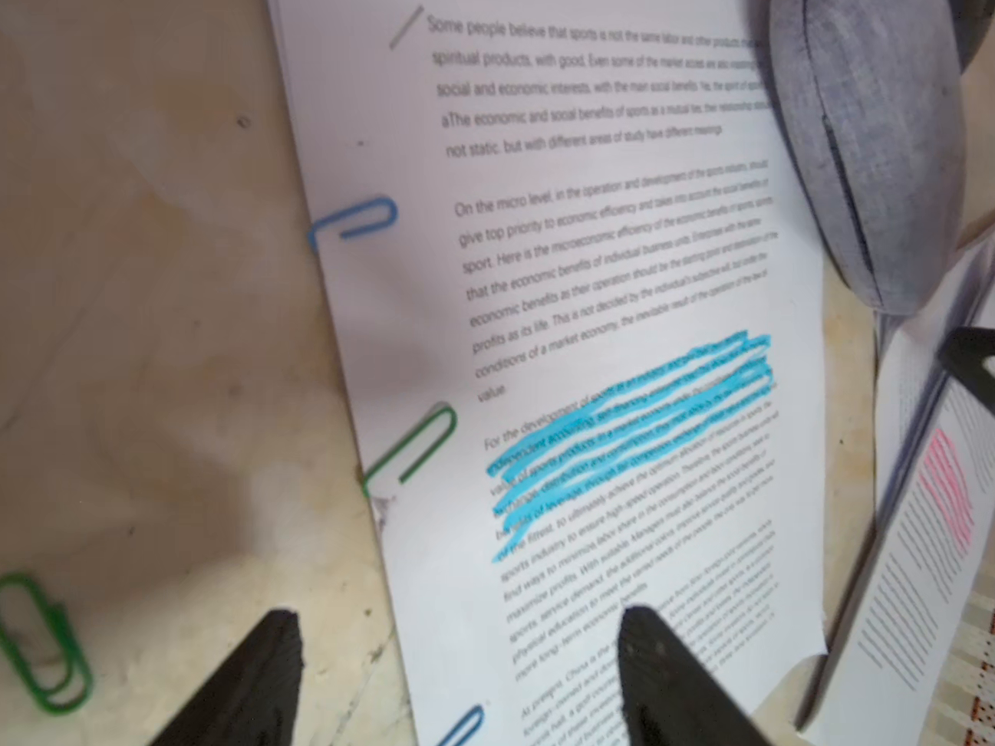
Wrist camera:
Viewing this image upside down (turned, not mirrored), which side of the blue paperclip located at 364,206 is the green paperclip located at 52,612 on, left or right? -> right
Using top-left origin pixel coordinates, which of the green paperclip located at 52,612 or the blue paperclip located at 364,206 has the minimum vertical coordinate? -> the blue paperclip
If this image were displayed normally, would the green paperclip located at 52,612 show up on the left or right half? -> left
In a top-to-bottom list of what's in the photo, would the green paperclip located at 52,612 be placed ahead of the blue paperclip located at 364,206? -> no
